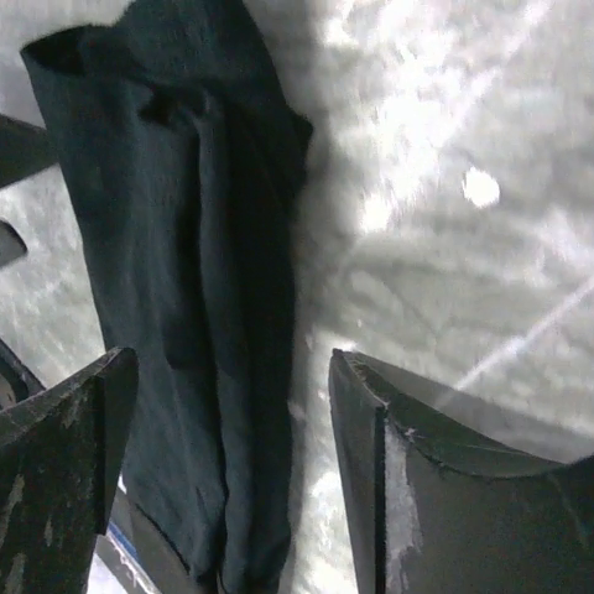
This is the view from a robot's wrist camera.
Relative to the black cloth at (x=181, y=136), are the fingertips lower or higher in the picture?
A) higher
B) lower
B
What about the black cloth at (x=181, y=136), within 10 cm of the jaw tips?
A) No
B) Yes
B
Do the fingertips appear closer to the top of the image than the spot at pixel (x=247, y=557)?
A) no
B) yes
B
